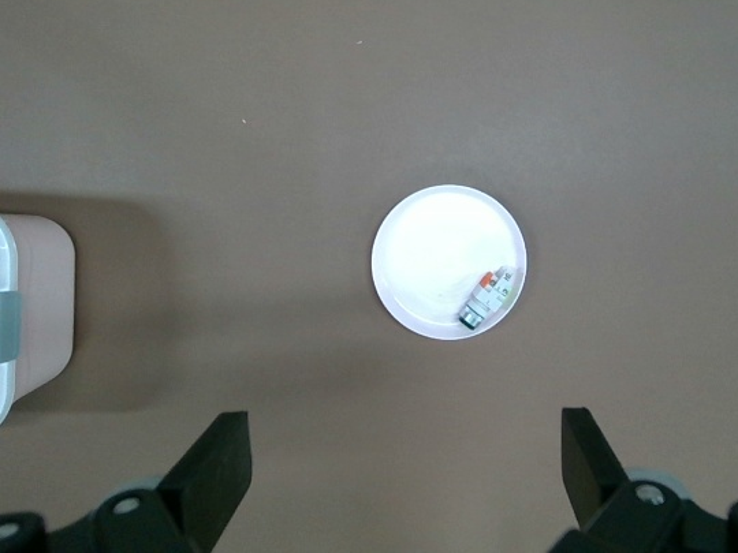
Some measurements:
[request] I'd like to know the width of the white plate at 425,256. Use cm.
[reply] 18.6 centimeters.
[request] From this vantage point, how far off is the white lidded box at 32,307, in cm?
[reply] 52.7 centimeters.
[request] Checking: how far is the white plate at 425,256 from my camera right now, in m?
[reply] 0.641 meters.
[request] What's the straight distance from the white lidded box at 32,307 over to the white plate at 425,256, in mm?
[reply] 412 millimeters.
